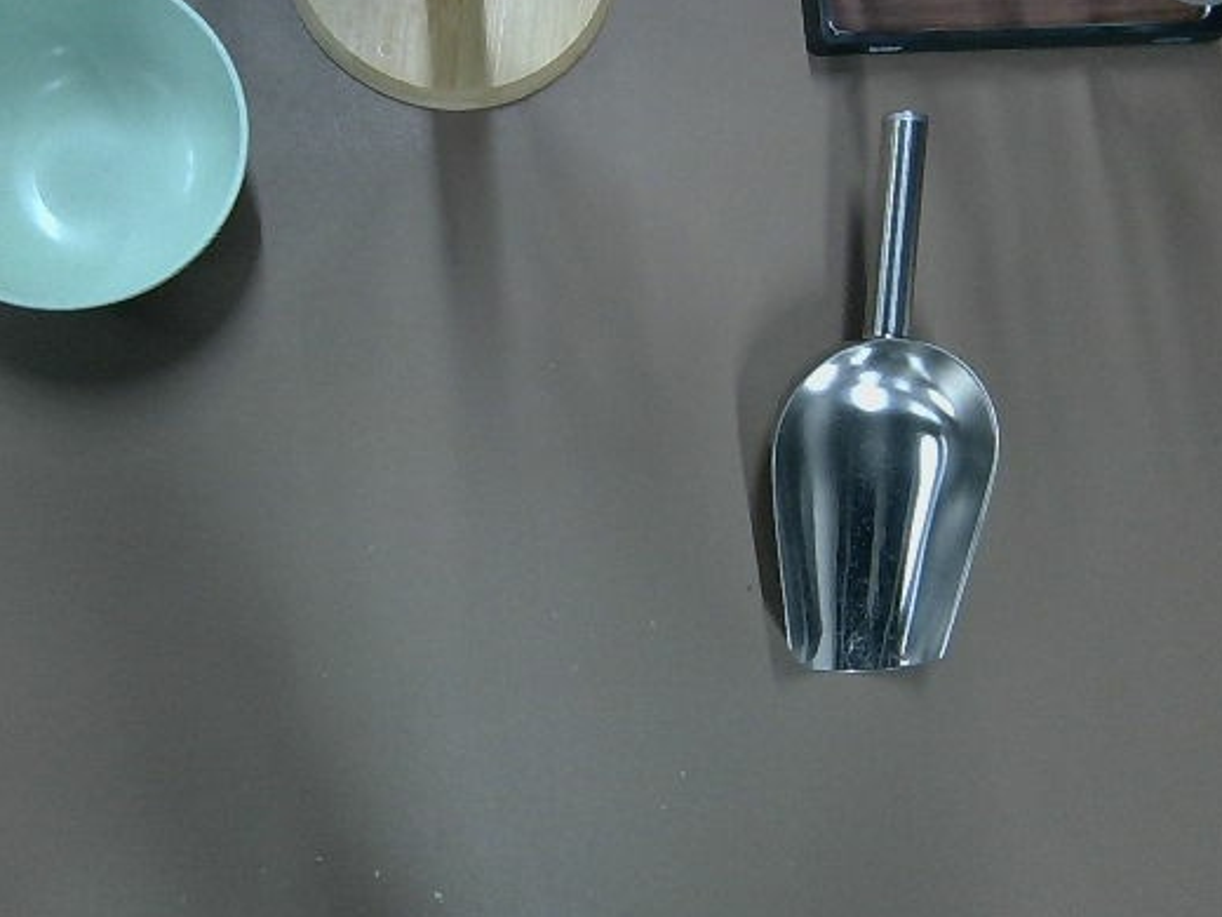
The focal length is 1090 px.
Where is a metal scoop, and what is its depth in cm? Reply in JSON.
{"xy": [884, 445], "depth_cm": 45.7}
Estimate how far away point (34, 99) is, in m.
0.443
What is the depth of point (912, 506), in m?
0.458
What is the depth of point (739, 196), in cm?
49.2
